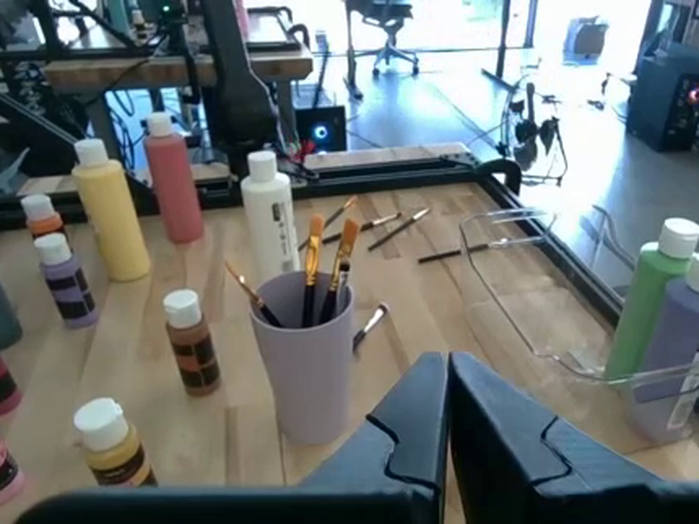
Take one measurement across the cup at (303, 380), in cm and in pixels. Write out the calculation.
Actual size ≈ 14.2 cm
Edge pixels: (303, 272), (303, 443)
Size in the image = 443 − 272 = 171 px
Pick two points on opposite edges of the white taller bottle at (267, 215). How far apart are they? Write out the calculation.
Actual size ≈ 4.5 cm
Edge pixels: (248, 219), (291, 211)
Size in the image = √((291 − 248)² + (219 − 211)²) = 44 px
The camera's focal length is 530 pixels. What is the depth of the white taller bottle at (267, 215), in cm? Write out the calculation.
Distance from the camera = focal length × actual size / size in the image = 530 × 4.5 / 44 = 54.2 cm
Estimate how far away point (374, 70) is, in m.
4.530
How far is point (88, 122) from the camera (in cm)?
161.6
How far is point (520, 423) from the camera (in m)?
0.073
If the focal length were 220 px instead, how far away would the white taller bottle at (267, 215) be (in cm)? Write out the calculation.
Distance from the camera = focal length × actual size / size in the image = 220 × 4.5 / 44 = 22.5 cm
